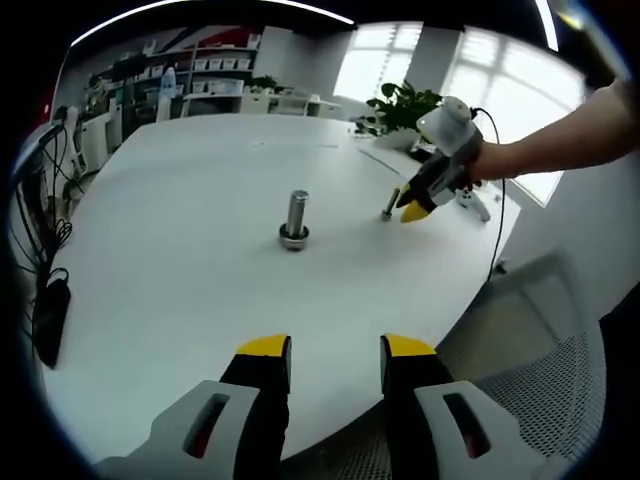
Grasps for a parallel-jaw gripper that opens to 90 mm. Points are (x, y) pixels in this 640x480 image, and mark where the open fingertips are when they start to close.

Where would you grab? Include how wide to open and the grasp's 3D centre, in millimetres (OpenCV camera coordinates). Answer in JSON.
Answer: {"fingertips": [[271, 214], [319, 225]], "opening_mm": 56, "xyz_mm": [-41, -26, 231]}

